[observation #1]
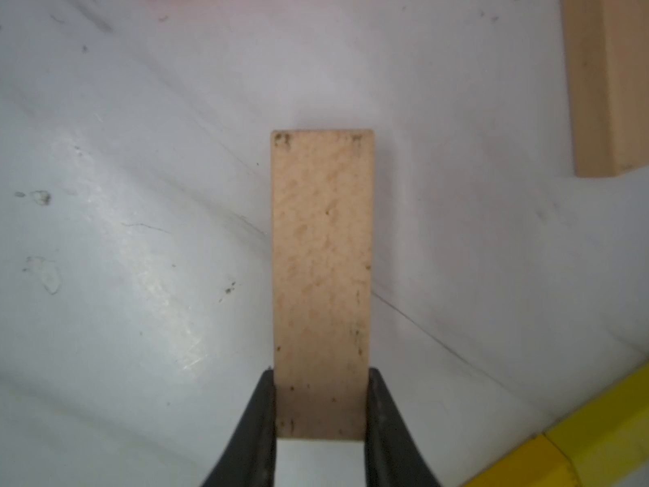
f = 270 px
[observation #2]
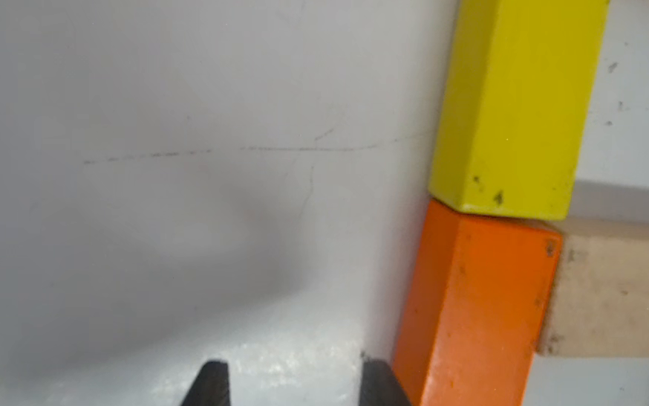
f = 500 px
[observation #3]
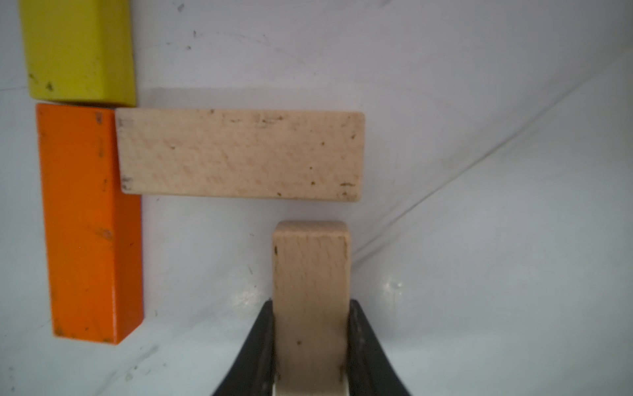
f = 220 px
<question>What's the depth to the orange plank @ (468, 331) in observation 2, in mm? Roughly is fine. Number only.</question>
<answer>120</answer>
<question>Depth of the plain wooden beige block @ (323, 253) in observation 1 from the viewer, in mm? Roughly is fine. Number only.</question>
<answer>80</answer>
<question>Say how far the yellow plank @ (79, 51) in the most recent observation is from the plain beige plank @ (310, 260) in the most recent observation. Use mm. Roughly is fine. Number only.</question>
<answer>105</answer>
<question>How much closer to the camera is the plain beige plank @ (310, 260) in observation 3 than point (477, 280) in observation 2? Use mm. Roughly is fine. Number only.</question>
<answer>40</answer>
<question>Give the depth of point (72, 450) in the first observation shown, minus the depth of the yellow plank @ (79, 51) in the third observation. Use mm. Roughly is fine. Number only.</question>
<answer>30</answer>
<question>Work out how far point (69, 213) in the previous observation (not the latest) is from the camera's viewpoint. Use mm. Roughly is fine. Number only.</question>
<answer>97</answer>
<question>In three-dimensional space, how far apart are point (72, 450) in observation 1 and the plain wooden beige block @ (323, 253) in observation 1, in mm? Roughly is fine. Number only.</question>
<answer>125</answer>
